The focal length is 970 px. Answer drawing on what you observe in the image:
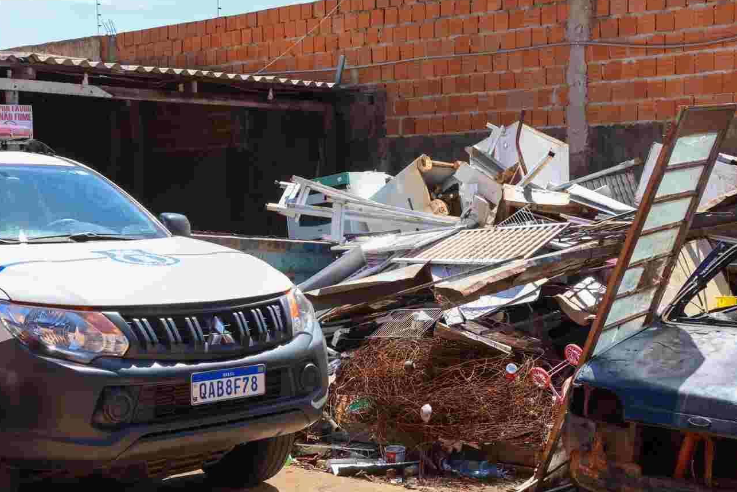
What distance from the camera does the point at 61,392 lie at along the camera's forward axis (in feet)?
13.4

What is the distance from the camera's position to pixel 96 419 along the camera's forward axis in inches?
163

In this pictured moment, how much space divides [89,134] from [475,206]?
10.4 meters

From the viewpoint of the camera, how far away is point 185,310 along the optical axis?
175 inches

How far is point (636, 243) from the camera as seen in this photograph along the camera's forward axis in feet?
16.9

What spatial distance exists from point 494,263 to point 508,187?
2243 millimetres

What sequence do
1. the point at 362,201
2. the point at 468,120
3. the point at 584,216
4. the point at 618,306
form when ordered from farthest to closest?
the point at 468,120, the point at 362,201, the point at 584,216, the point at 618,306

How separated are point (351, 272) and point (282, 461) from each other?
10.7 feet

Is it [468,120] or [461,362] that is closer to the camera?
[461,362]

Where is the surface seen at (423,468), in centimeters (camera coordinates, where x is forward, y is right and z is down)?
(610, 35, 140)

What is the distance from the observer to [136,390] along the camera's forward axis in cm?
422

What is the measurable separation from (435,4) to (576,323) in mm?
7687

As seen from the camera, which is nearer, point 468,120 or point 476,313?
point 476,313

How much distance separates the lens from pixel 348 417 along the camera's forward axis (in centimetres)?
669

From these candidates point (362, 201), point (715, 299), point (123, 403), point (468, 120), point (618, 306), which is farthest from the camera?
point (468, 120)

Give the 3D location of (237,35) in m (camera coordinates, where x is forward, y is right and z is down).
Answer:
(16.40, -2.22, -3.58)

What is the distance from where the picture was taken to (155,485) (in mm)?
5614

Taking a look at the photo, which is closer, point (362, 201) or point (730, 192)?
point (730, 192)

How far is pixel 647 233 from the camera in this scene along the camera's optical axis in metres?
5.28

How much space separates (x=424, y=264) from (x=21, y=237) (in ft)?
11.4

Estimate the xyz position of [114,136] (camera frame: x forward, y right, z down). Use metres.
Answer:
(15.91, -4.18, -1.80)

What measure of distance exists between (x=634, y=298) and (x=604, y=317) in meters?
0.40

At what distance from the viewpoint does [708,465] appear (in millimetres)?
4421
